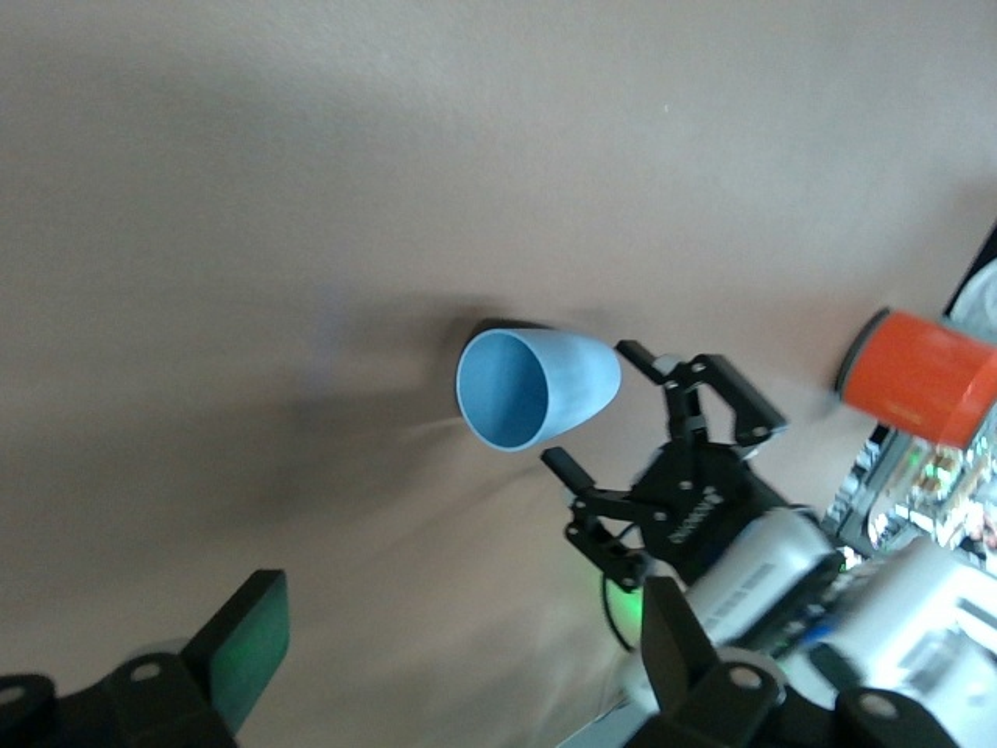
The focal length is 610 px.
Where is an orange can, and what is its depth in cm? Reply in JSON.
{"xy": [919, 374], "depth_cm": 91.4}
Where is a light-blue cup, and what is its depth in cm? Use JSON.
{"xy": [531, 385], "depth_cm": 42.5}
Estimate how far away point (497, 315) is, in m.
0.408
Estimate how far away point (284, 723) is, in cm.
45.8
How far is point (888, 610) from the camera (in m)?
0.302
